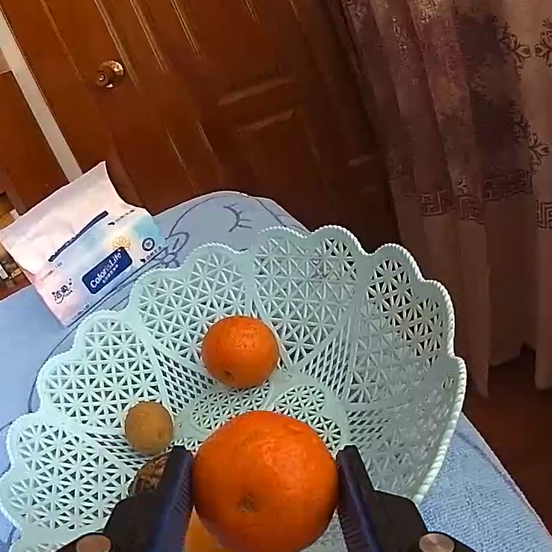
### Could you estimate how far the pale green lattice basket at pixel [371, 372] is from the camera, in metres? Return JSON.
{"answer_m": 0.214}

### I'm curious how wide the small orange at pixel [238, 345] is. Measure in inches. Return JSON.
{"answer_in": 1.6}

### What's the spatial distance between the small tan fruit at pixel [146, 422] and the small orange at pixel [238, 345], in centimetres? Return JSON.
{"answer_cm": 6.2}

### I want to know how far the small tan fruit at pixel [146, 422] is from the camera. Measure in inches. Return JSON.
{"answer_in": 9.0}

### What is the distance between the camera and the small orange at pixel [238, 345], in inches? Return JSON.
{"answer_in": 9.0}

